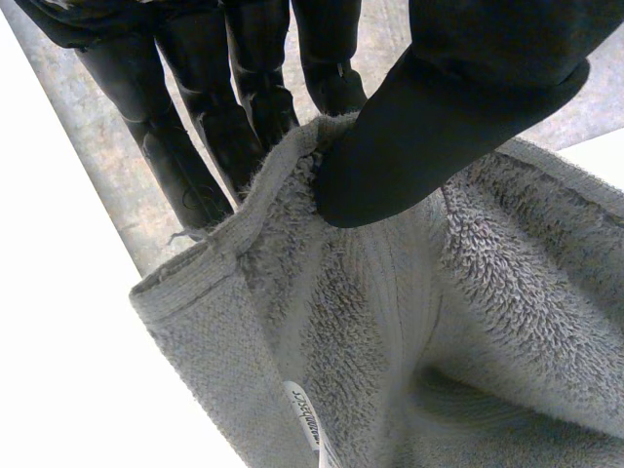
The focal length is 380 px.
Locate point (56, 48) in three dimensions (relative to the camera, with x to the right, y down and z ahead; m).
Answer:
(-0.398, -0.293, 0.587)

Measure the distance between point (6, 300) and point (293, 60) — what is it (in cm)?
57.3

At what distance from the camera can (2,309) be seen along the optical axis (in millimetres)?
549

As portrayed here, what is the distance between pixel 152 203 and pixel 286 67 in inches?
12.84

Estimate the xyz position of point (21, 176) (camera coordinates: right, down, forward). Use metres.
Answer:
(-0.448, -0.093, 0.584)

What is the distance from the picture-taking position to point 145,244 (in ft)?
2.268

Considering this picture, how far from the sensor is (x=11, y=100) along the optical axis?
57.4 centimetres

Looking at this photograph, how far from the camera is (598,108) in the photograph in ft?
2.285

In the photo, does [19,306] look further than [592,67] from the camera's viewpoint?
No

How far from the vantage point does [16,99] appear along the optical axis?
57.8 cm

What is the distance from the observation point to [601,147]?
662mm

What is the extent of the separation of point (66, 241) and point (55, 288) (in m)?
0.076

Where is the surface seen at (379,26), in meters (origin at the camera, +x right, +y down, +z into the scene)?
(0.109, -0.345, 0.622)

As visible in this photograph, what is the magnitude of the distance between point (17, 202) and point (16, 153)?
7.4 centimetres

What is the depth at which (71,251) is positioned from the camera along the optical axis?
0.618 meters

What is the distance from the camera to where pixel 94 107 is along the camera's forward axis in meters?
0.617

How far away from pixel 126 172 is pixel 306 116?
1.060 ft

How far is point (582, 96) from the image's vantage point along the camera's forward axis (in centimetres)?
68.6

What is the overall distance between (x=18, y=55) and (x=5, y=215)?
245 millimetres
